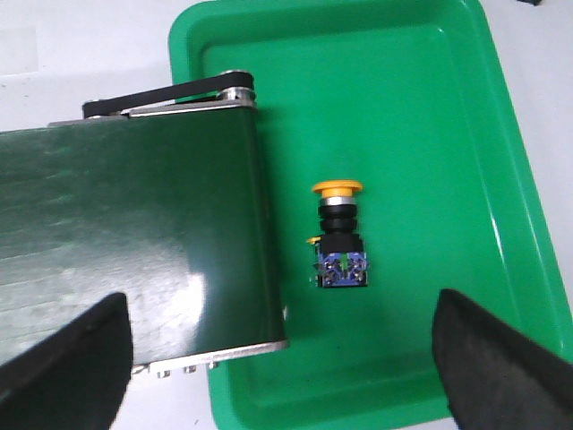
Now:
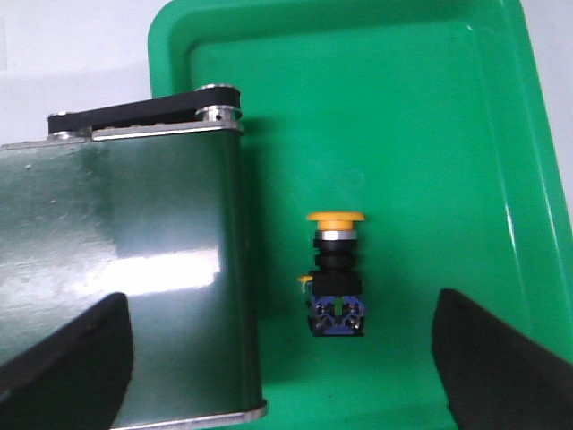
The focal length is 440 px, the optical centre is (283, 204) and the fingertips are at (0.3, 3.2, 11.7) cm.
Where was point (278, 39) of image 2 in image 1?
[280, 42]
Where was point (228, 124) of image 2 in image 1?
[245, 103]
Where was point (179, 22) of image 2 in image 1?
[196, 26]
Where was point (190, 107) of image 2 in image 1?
[211, 90]
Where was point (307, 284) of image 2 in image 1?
[315, 245]
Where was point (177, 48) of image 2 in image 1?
[193, 48]
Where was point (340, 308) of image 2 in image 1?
[345, 263]
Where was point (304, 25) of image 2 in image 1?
[303, 29]
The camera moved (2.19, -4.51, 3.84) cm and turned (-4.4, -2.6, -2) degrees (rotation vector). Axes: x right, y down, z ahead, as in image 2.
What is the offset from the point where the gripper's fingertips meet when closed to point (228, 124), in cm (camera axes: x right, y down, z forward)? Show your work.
Match in image 1: (245, 103)
Lens distortion: small
Corrected for the turn = (245, 103) rotated by (4.4, 2.6, 2) degrees = (269, 66)
Parallax in y = 66 - 124 = -58 px
Pixels from centre = 66 - 204 = -138 px
Depth = (focal length * move down - pixels from centre * move ahead) / parallax = (440 * (-4.51) - (-138) * 3.84) / (-58) = (-1984.4 - (-529.92)) / (-58) = -1454.48 / (-58) = 25.1 cm
Right of the camera = (x - centre x) * depth / focal length = (228 - 283) * 25.1 / 440 = -3.1 cm
Down from the camera = (y - centre y) * depth / focal length = (124 - 204) * 25.1 / 440 = -4.6 cm
Offset = (right, down, depth) - fingertips = (-3.1, -4.6, 25.1) - (0.3, 3.2, 11.7) = (-3.4, -7.8, 13.4) cm
Would the fingertips close on that exact spot? no
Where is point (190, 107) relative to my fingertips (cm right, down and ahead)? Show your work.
Match in image 1: (211, 90)
Lens distortion: small
Corrected for the turn = (211, 90) rotated by (4.4, 2.6, 2) degrees = (235, 52)
Parallax in y = 52 - 107 = -55 px
Pixels from centre = 52 - 204 = -152 px
Depth = (focal length * move down - pixels from centre * move ahead) / parallax = (440 * (-4.51) - (-152) * 3.84) / (-55) = (-1984.4 - (-583.68)) / (-55) = -1400.72 / (-55) = 25.5 cm
Right of the camera = (x - centre x) * depth / focal length = (190 - 283) * 25.5 / 440 = -5.4 cm
Down from the camera = (y - centre y) * depth / focal length = (107 - 204) * 25.5 / 440 = -5.6 cm
Offset = (right, down, depth) - fingertips = (-5.4, -5.6, 25.5) - (0.3, 3.2, 11.7) = (-5.7, -8.8, 13.8) cm
Would the fingertips close on that exact spot? no
